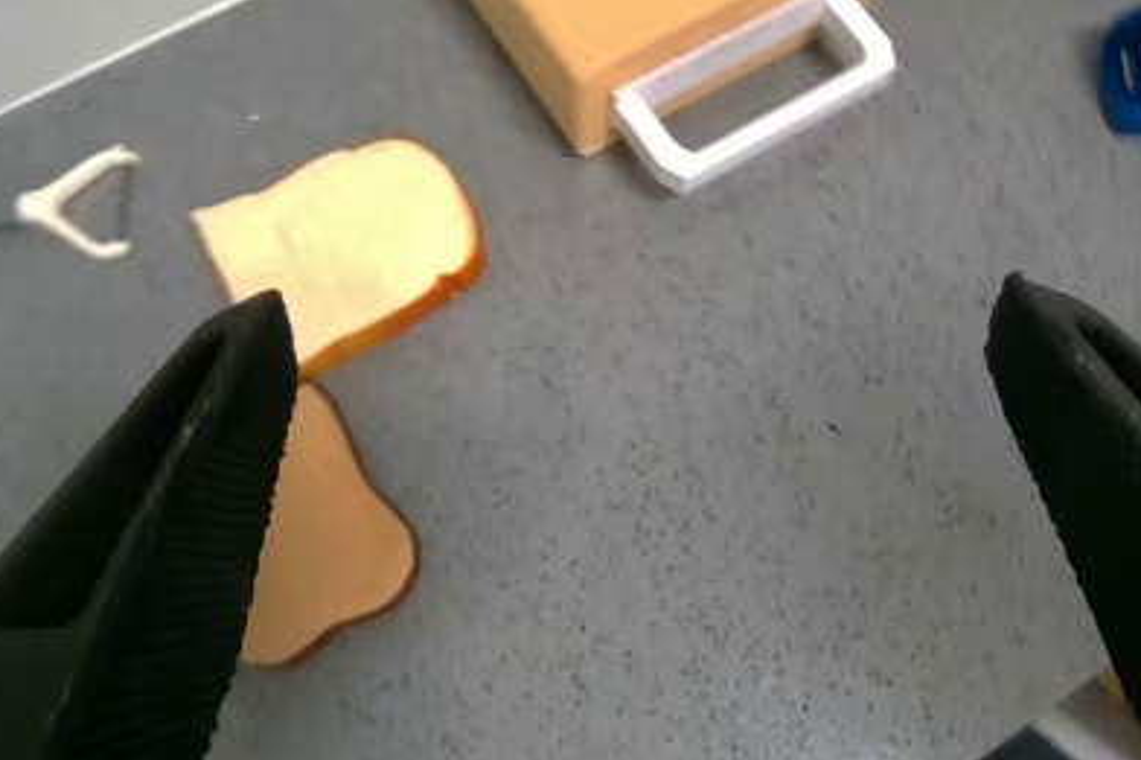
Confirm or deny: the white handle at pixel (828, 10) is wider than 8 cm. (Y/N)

N

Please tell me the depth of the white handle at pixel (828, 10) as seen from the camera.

Roughly 50.5 cm

